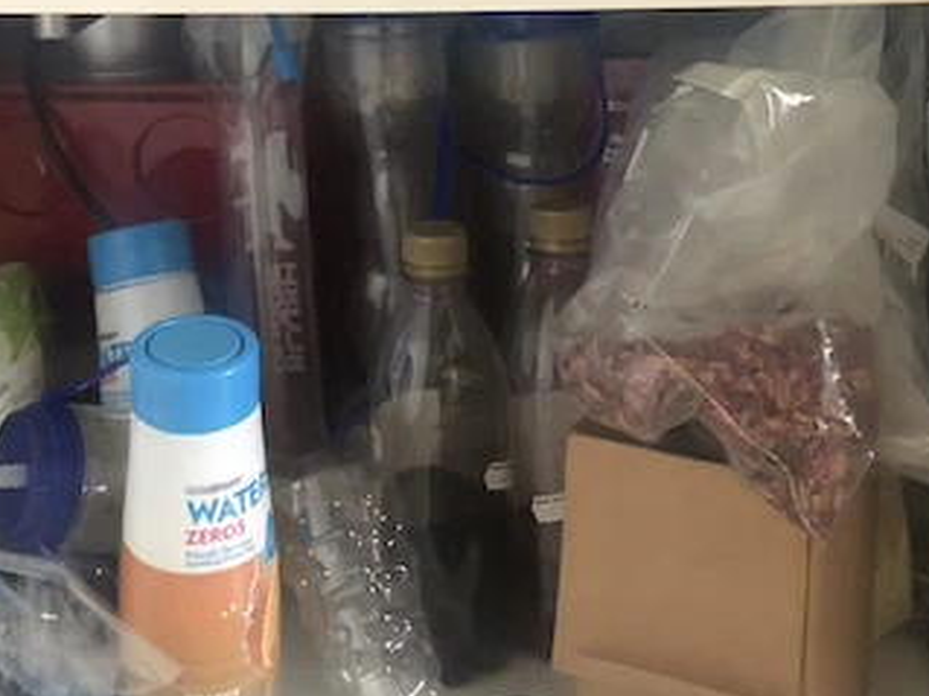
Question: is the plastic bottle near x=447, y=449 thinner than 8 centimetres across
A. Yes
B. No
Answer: A.

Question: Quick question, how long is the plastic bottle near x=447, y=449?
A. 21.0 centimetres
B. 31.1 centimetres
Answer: A.

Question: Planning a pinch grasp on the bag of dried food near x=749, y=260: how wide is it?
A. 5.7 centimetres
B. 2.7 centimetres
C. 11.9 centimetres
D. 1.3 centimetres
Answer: C.

